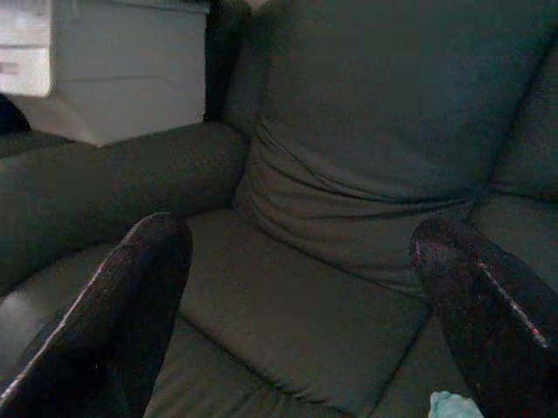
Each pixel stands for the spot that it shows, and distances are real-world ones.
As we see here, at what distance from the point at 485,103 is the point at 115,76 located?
0.701 m

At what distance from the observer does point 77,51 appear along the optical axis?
662 millimetres

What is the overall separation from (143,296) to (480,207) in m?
0.691

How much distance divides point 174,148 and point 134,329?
2.678 ft

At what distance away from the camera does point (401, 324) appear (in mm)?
602

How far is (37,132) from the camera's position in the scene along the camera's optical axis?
0.870 metres

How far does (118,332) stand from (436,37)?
66.8 cm

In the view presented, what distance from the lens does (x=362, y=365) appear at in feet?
1.706

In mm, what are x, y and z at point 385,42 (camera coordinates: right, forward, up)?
(178, 626, 294)

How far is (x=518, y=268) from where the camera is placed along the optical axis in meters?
0.071

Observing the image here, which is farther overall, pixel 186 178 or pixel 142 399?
pixel 186 178

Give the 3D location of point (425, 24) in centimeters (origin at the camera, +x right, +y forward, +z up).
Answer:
(23.6, 59.6, 30.9)

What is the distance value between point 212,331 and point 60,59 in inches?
22.13

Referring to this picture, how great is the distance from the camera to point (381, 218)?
687 millimetres

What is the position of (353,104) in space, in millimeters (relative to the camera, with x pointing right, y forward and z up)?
(131, 671, 198)

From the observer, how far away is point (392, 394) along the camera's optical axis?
0.490m

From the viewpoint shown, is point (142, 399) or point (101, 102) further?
point (101, 102)

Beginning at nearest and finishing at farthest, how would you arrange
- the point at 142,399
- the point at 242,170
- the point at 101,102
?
the point at 142,399, the point at 101,102, the point at 242,170

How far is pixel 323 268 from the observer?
2.345ft

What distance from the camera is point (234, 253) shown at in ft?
2.389

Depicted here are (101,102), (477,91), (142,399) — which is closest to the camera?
(142,399)

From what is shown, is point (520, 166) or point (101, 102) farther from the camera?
point (101, 102)

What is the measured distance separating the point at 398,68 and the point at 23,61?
0.710m
